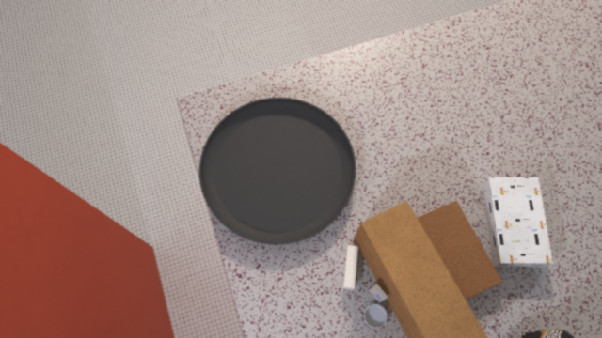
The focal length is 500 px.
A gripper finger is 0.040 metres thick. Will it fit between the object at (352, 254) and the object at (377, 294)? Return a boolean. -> False
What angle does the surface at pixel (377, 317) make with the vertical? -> 89°.
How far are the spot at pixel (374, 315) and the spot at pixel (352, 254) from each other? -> 0.096 metres.
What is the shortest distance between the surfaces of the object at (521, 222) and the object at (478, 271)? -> 0.008 metres.
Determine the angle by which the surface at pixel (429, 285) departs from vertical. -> 90°.
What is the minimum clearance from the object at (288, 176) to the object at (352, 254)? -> 0.042 metres.
